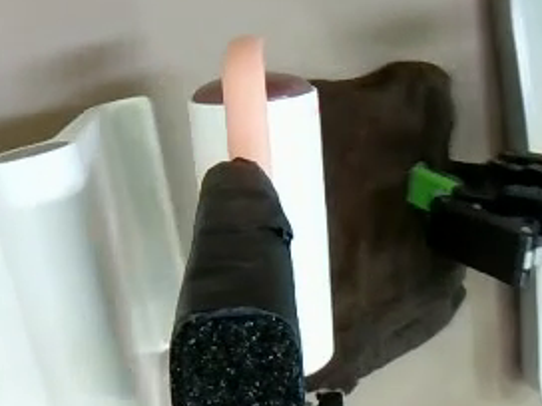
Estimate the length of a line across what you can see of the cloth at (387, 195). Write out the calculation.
Real size ≈ 16.8 cm
Edge pixels: (385, 363), (389, 65)
Size in pixels = √((389 - 385)² + (363 - 65)²) = 298 px
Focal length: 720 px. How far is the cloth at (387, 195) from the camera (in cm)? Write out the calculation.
Distance = focal length · real size / size in pixels = 720 · 16.8 / 298 = 40.6 cm
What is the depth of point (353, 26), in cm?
36.9
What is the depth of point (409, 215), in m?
0.40
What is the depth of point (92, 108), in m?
0.27
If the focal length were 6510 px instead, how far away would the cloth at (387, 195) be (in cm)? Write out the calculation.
Distance = focal length · real size / size in pixels = 6510 · 16.8 / 298 = 367.0 cm
